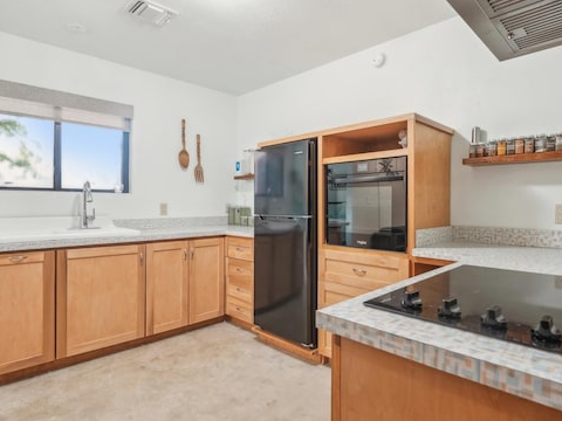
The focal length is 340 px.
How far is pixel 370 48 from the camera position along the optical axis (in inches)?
109

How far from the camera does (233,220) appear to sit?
3.95 meters

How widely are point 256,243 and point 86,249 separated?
1.25 m

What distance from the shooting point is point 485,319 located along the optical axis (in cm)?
70

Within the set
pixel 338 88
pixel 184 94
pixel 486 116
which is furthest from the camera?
pixel 184 94

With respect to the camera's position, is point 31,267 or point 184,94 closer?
point 31,267

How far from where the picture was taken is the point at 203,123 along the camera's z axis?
12.3 ft

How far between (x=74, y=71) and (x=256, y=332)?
2.70 metres

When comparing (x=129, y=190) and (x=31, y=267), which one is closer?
(x=31, y=267)

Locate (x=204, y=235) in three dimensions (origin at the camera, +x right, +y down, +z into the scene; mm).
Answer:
(-685, 221, 3077)

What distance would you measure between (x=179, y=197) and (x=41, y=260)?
150 centimetres

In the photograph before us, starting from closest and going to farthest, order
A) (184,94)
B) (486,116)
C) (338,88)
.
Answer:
(486,116) → (338,88) → (184,94)

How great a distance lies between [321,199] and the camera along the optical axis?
7.99 ft

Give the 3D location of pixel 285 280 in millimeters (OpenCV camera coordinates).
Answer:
(33, 528, 2633)

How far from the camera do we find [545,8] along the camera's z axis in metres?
0.99

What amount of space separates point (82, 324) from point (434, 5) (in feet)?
10.6

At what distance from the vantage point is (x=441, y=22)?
2352 millimetres

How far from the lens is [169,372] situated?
92.5 inches

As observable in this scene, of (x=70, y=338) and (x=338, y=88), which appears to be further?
(x=338, y=88)

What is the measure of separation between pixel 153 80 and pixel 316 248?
2.35 metres

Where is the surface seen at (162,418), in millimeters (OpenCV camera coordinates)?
(-634, 1107, 1877)

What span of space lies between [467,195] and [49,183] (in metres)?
3.26

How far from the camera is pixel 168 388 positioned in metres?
2.15
